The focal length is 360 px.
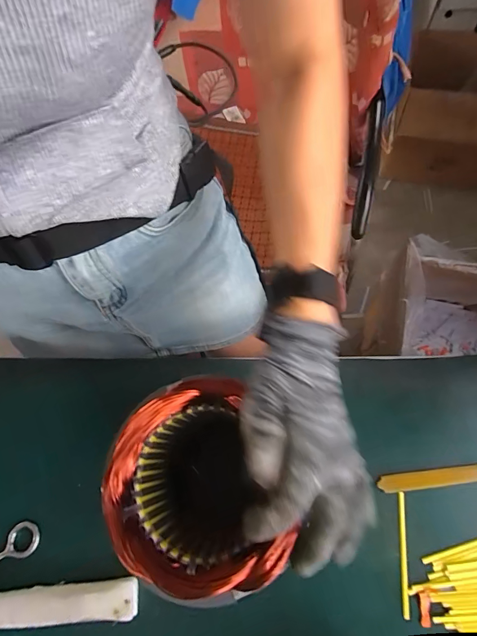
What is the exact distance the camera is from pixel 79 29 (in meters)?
0.147

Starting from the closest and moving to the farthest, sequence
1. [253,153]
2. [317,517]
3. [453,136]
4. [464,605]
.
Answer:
1. [317,517]
2. [464,605]
3. [253,153]
4. [453,136]

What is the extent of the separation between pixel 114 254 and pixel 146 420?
0.161 metres

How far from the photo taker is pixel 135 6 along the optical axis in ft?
0.502

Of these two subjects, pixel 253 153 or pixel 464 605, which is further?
pixel 253 153

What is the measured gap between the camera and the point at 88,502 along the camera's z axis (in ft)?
1.394

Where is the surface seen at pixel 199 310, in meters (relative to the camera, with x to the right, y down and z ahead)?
(-0.054, -0.010, 0.493)

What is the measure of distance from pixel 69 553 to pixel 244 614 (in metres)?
0.210

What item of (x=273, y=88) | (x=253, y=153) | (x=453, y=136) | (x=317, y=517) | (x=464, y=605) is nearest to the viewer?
(x=317, y=517)

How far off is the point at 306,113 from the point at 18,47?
18.8 cm

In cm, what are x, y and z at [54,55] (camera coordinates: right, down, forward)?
(-7.7, -10.9, 14.9)

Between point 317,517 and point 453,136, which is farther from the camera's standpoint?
point 453,136

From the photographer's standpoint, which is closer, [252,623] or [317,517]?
[317,517]

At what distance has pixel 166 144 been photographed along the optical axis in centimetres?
30.8

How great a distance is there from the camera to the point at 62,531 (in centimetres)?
39.7

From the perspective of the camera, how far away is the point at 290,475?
0.221 meters

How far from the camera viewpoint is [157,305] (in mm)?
448

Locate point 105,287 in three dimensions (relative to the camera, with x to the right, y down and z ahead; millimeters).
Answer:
(-135, -31, 362)

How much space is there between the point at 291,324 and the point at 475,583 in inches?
12.81

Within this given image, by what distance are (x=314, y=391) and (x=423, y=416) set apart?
234 millimetres

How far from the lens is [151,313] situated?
45.2cm

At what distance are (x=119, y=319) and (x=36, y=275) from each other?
116mm

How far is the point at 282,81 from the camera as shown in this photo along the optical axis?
26.2 cm
